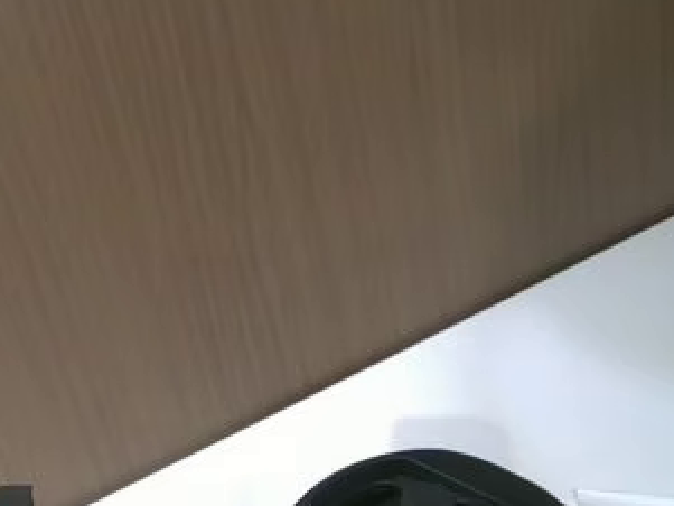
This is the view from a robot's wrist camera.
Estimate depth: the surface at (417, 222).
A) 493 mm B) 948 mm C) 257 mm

A

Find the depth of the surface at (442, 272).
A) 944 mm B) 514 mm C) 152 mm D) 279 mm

B

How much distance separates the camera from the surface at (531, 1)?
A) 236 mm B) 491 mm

B

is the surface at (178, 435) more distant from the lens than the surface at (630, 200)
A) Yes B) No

B

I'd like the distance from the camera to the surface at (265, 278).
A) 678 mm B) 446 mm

B

